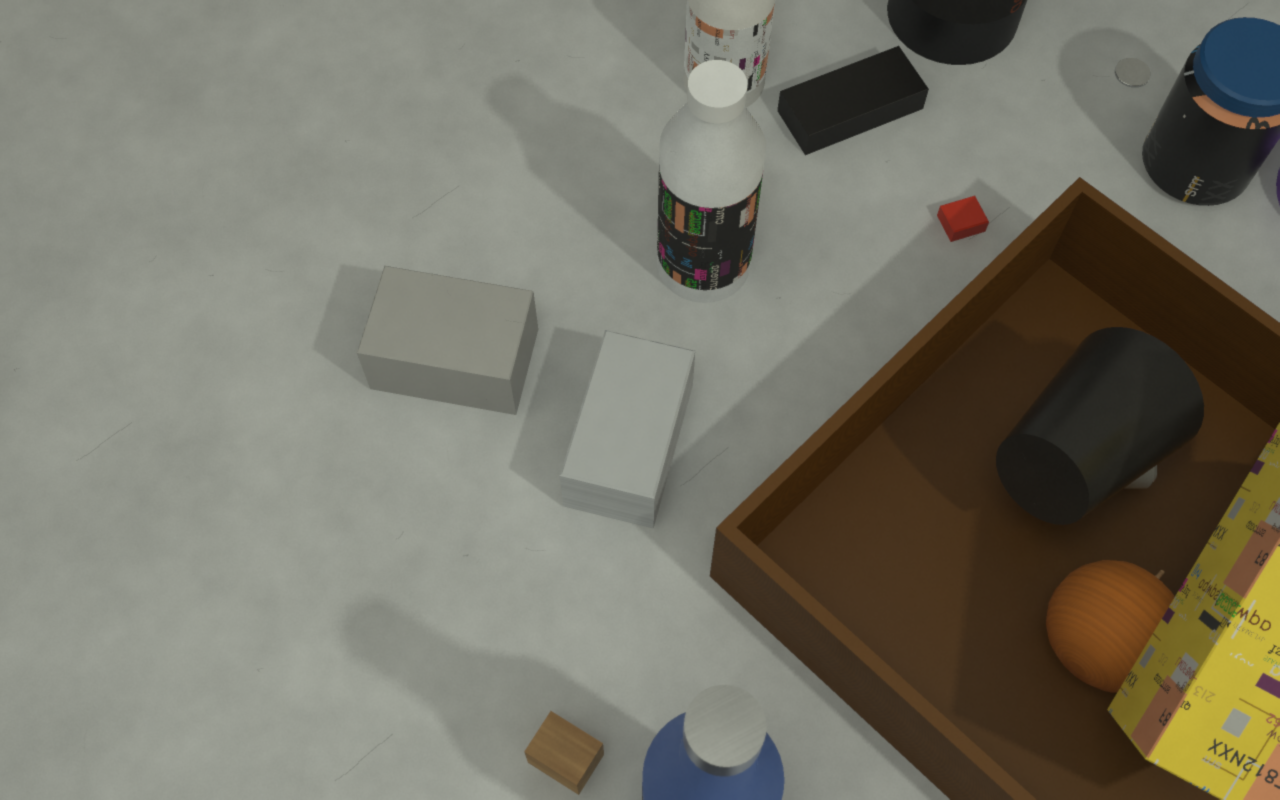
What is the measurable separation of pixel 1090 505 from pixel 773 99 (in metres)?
0.358

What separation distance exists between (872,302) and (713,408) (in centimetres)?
12.1

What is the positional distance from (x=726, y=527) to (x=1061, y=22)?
1.518 feet

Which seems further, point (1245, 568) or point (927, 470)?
point (927, 470)

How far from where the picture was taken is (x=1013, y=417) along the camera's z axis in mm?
829

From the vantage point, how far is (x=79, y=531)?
80.1 centimetres

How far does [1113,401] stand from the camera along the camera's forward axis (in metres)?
0.721

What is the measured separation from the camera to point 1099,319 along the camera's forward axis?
0.858 m

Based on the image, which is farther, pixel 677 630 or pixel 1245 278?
pixel 1245 278

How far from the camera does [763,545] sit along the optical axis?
0.795m

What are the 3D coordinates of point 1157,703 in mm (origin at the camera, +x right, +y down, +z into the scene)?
(234, 137, 649)

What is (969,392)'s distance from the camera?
2.744 ft

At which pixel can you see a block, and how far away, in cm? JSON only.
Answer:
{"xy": [852, 100], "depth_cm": 90.6}

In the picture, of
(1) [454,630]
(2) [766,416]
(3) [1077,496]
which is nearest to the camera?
(3) [1077,496]

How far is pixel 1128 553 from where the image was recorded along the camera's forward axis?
0.793 meters

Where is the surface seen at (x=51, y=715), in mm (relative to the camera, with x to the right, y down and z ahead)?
(-310, 166, 756)

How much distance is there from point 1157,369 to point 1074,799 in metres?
0.224

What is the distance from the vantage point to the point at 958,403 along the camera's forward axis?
0.833 metres
